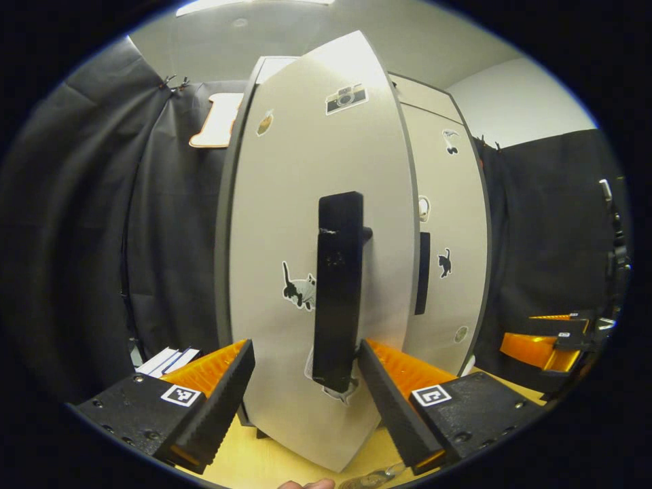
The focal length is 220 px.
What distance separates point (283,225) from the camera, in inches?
It's about 8.4 in away.
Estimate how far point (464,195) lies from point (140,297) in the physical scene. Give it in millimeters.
About 932 mm, straight-line.
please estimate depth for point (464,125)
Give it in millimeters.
The depth is 392 mm.
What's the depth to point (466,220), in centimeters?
Roughly 36.3 cm.
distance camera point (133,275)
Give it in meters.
0.479 m from the camera.
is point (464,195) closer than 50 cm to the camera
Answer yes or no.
Yes.
